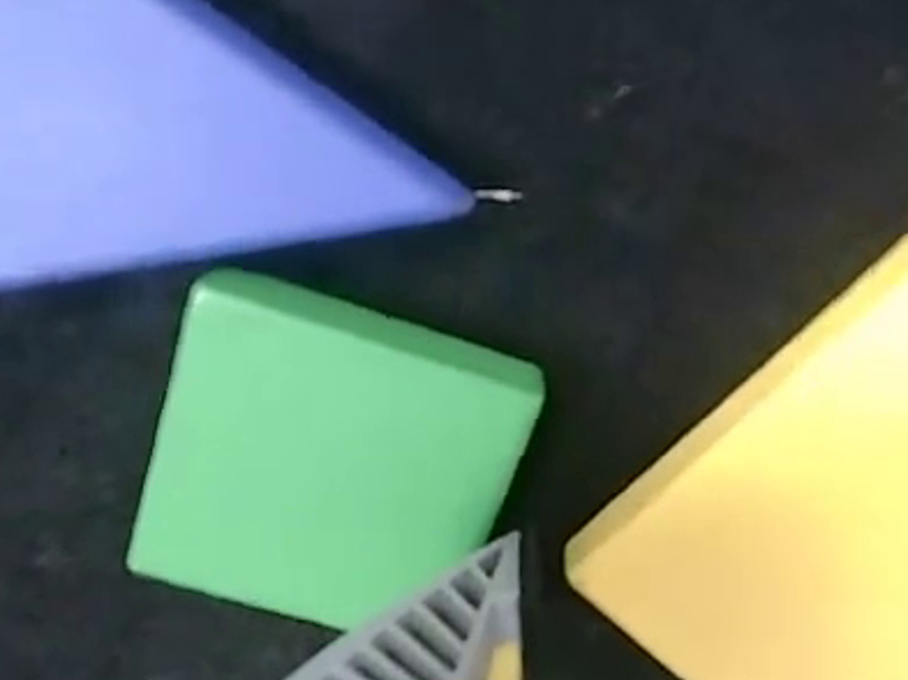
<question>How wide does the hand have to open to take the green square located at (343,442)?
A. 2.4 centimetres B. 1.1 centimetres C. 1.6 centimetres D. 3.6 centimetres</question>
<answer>D</answer>
